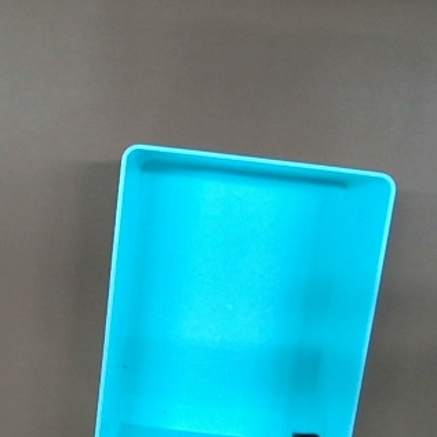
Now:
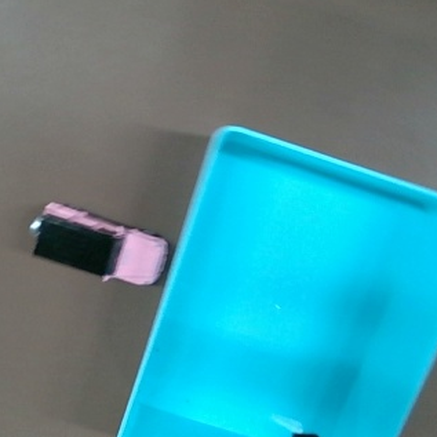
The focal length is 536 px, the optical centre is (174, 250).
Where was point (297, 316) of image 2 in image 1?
[250, 311]
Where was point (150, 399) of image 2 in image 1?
[128, 416]
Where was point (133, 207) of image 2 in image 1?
[75, 237]
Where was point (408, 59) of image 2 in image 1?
[302, 53]
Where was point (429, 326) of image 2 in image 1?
[363, 295]
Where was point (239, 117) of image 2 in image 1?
[157, 136]
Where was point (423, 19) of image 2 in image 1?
[308, 14]
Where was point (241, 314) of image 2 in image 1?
[198, 319]
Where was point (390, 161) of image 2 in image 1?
[307, 149]
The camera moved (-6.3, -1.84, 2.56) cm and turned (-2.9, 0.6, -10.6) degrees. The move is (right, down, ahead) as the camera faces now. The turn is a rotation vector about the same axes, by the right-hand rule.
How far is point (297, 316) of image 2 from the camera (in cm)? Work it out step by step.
Same point in image 1: (250, 311)
Lens distortion: small
Corrected for the turn = (250, 311) rotated by (2.9, -0.6, 10.6) degrees = (234, 296)
Parallax in x = 234 - 297 = -63 px
Pixels from centre = 234 - 174 = 60 px
Depth = (focal length · move right - pixels from centre · move ahead) / parallax = (536 · (-6.3) - 60 · 2.56) / (-63) = (-3376.8 - 153.6) / (-63) = -3530.4 / (-63) = 56.0 cm
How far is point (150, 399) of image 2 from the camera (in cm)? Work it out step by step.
Same point in image 1: (128, 416)
Lens distortion: small
Corrected for the turn = (128, 416) rotated by (2.9, -0.6, 10.6) degrees = (96, 375)
Parallax in x = 96 - 150 = -54 px
Pixels from centre = 96 - 174 = -78 px
Depth = (focal length · move right - pixels from centre · move ahead) / parallax = (536 · (-6.3) - (-78) · 2.56) / (-54) = (-3376.8 - (-199.68)) / (-54) = -3177.12 / (-54) = 58.8 cm
